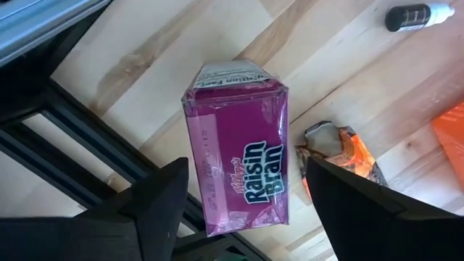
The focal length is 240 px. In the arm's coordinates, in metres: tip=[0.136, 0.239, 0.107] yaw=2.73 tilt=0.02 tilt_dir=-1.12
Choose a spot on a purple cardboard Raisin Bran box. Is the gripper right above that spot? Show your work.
Purple cardboard Raisin Bran box: at (239, 149)
Spot straight below the gripper: (253, 169)
Offset right in the image: about -0.007 m
Offset up in the image: about 0.014 m
Image right, in the arm's axes = (cos(yaw), sin(yaw)) = (cos(2.73), sin(2.73)) = (-0.916, 0.400)
Image up, in the arm's axes = (-sin(yaw), cos(yaw)) = (-0.400, -0.916)
Move = offset right * image right + offset up * image up = -0.007 * (-0.916, 0.400) + 0.014 * (-0.400, -0.916) = (0.001, -0.016) m
Goal = tip + move = (0.136, 0.239) + (0.001, -0.016) = (0.137, 0.223) m
Distance to move = sqrt(0.001^2 + (-0.016)^2) = 0.016 m
Lined up (within 0.02 m)? 0.016 < 0.02, so yes
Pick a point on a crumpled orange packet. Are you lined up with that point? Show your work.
Crumpled orange packet: at (339, 156)
Spot straight below the gripper: (253, 169)
Offset right in the image: about 0.081 m
Offset up in the image: about -0.036 m, after correcting for the viewing angle (in raw pixels, the point is above the landing spot)
Image right, in the arm's axes = (cos(yaw), sin(yaw)) = (cos(2.73), sin(2.73)) = (-0.916, 0.400)
Image up, in the arm's axes = (-sin(yaw), cos(yaw)) = (-0.400, -0.916)
Move = offset right * image right + offset up * image up = 0.081 * (-0.916, 0.400) + (-0.036) * (-0.400, -0.916) = (-0.060, 0.065) m
Goal = tip + move = (0.136, 0.239) + (-0.060, 0.065) = (0.076, 0.304) m
Distance to move = sqrt((-0.060)^2 + 0.065^2) = 0.088 m
Lined up (within 0.02 m)? 0.088 >= 0.02, so no
